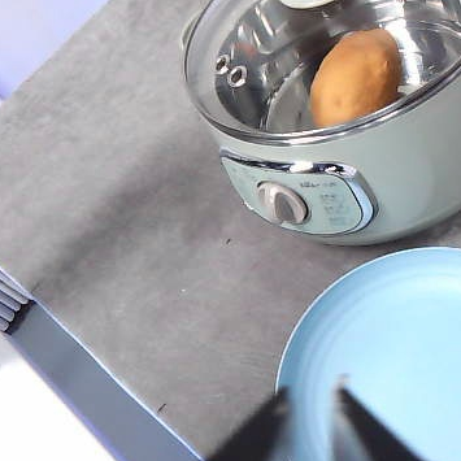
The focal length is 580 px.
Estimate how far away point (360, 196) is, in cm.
38.7
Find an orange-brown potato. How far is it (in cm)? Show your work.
Position in the image: (356, 82)
Endpoints: (312, 86), (400, 64)
Span in pixels = sqrt((400 - 312)^2 + (86 - 64)^2) = 91 px
Actual span: about 6.9 cm
Distance = focal length * actual span / span in pixels = 580 * 6.9 / 91 = 44.0 cm
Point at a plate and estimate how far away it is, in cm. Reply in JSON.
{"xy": [453, 347], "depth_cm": 40.1}
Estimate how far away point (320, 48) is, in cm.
48.6
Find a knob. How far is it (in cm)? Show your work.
Position in the image: (283, 205)
Endpoints: (261, 203), (304, 203)
Span in pixels = 304 - 261 = 43 px
Actual span: about 3.1 cm
Distance = focal length * actual span / span in pixels = 580 * 3.1 / 43 = 41.8 cm
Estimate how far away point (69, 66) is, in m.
0.788
